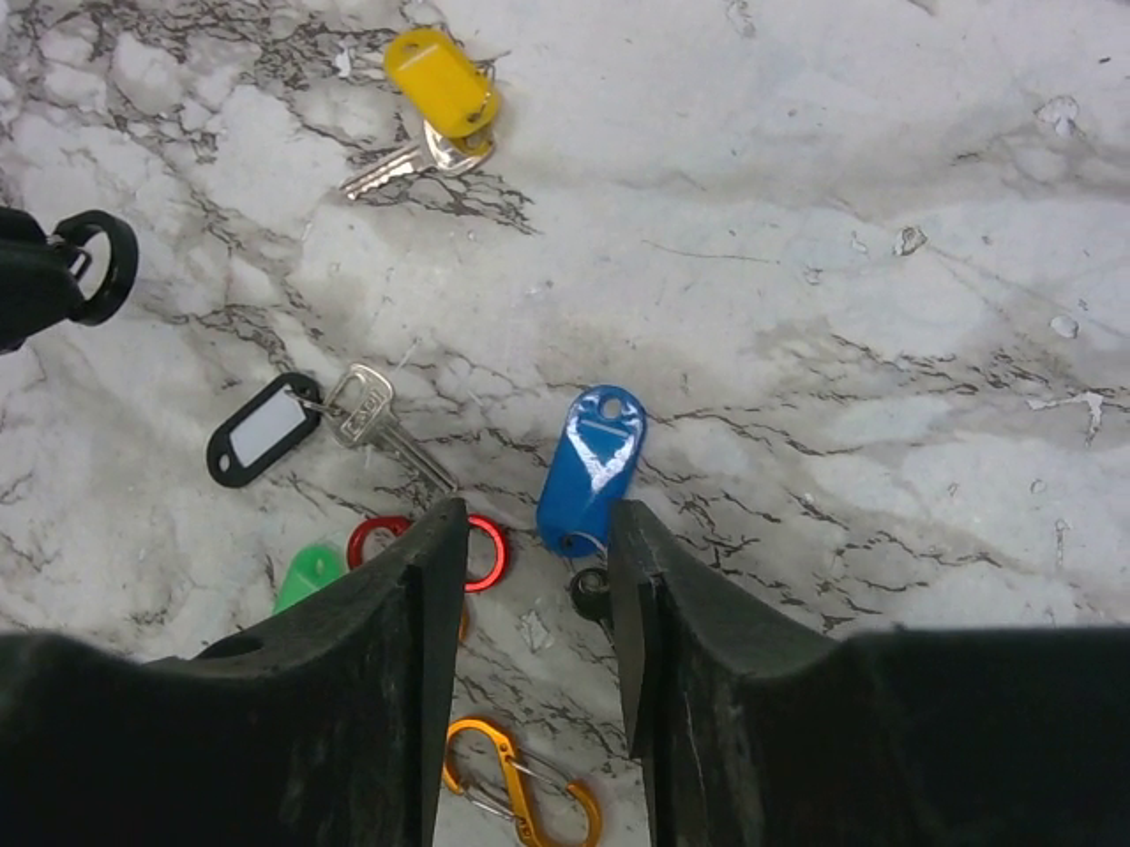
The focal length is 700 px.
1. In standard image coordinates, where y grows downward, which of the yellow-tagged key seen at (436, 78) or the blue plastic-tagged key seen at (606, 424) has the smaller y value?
the yellow-tagged key
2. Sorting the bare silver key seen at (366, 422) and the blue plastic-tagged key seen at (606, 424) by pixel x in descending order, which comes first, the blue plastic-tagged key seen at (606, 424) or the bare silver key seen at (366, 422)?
the blue plastic-tagged key
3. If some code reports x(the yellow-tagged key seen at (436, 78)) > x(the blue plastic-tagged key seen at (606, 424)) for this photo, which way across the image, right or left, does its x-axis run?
left
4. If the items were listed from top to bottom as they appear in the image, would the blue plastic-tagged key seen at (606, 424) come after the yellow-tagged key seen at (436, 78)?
yes
